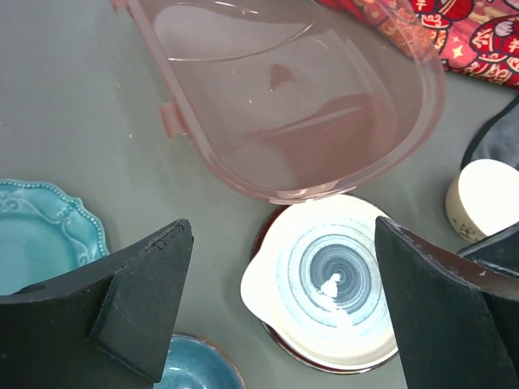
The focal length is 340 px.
The scene depth at the blue bowl seen at (195, 365) is 30.4 cm.
The camera's distance to the teal scalloped ceramic plate seen at (50, 236) comes out to 35.1 cm.
The teal scalloped ceramic plate seen at (50, 236) lies to the gripper's left.
Relative to the end effector, the blue bowl seen at (195, 365) falls on the left.
